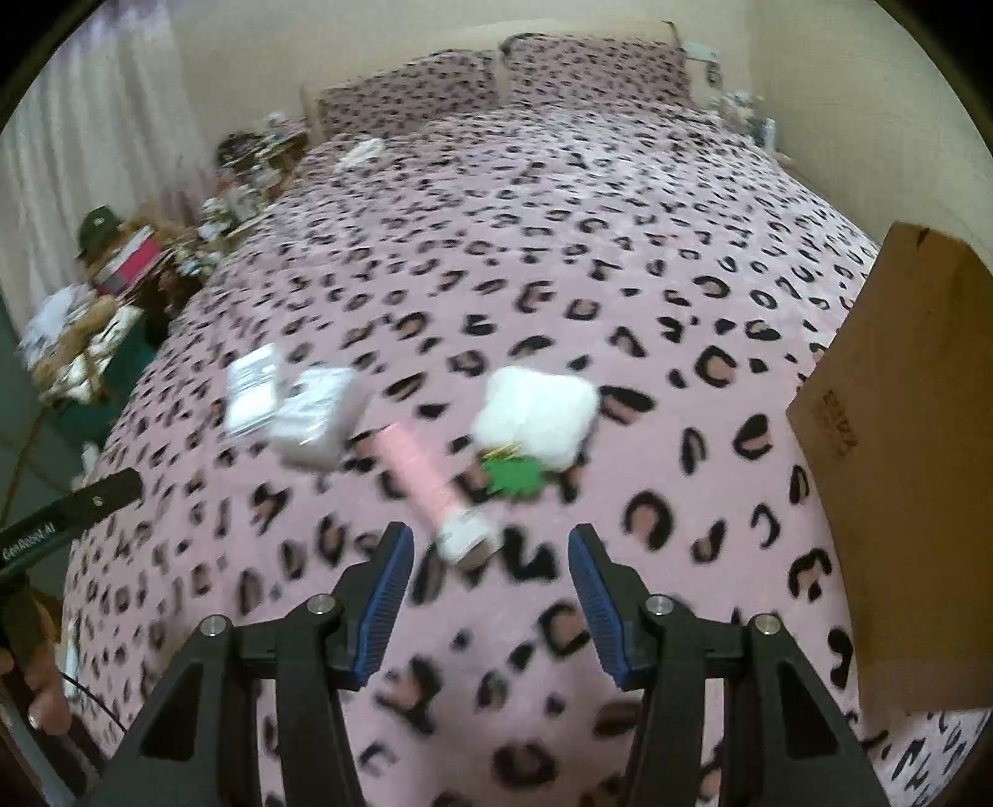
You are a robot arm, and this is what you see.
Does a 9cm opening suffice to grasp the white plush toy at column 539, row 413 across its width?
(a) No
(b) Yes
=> (b)
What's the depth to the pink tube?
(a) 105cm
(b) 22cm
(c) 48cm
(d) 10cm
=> (b)
